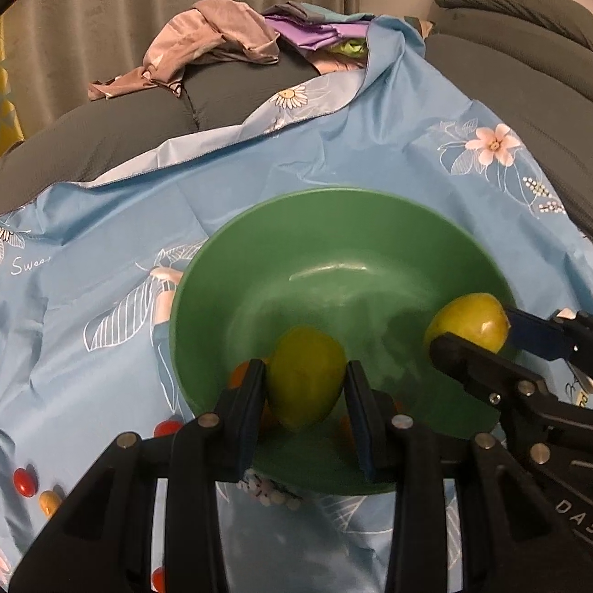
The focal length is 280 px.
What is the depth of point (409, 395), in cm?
17.8
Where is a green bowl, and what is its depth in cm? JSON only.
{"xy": [364, 266], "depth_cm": 24.3}
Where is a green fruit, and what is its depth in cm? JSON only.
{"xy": [306, 369], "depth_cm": 9.9}
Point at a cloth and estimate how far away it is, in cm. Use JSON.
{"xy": [85, 258], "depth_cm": 29.3}
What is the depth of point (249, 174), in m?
0.378
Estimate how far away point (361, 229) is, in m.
0.227
